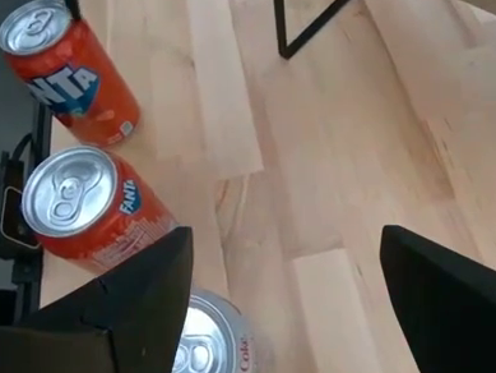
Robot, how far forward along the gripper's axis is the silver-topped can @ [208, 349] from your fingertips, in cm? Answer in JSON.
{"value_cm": 4.3}
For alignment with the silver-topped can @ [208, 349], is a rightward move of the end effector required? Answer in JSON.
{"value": false}
